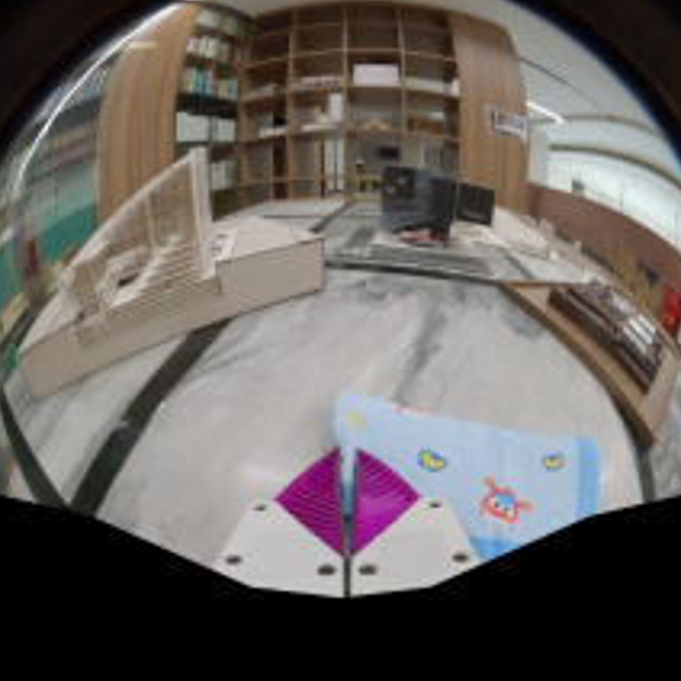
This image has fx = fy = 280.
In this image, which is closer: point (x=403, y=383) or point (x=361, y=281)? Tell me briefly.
Of point (x=403, y=383) and point (x=361, y=281), the one in front from the camera's view is point (x=403, y=383).
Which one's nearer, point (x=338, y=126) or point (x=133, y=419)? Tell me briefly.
In the depth comparison of point (x=338, y=126) and point (x=133, y=419), the closer one is point (x=133, y=419).
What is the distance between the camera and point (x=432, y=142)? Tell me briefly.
Seen from the camera, point (x=432, y=142) lies at a depth of 236.1 cm.
